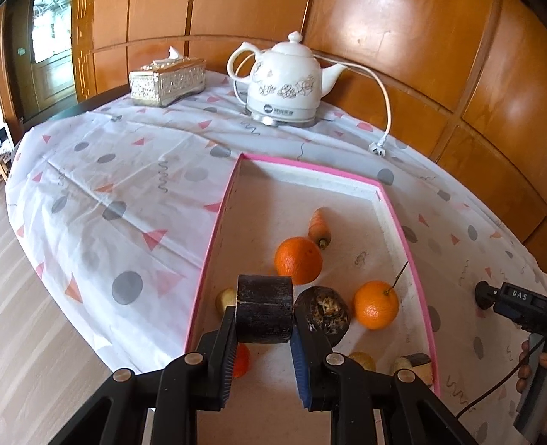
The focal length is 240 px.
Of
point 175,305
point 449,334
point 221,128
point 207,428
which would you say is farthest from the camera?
point 221,128

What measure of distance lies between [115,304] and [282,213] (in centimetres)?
18.9

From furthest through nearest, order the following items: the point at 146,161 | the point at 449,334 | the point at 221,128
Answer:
the point at 221,128 > the point at 146,161 > the point at 449,334

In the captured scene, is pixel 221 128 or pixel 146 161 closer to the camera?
pixel 146 161

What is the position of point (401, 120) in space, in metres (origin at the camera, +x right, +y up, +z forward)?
(0.292, 0.239, 0.452)

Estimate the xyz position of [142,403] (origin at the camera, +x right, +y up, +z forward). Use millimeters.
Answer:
(-42, -57, 51)

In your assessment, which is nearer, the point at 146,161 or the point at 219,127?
the point at 146,161

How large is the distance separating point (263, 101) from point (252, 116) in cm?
4.5

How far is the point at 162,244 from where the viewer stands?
0.203m

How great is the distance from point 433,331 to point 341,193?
204 mm

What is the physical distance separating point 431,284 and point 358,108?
1.397 ft

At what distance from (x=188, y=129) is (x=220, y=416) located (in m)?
0.417

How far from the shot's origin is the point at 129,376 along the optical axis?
5.5 cm

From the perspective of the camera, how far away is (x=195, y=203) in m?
0.250

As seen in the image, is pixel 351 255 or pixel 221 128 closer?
pixel 351 255

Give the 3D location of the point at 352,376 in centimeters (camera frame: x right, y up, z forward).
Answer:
(2.6, -4.7, 6.0)

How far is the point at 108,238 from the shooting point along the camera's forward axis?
19.5 centimetres

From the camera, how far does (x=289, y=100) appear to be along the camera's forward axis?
401mm

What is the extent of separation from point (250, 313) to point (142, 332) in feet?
0.370

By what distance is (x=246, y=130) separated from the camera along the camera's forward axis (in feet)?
1.280

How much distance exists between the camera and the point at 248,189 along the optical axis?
274mm

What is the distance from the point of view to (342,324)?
15.5cm

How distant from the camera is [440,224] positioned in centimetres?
33.4
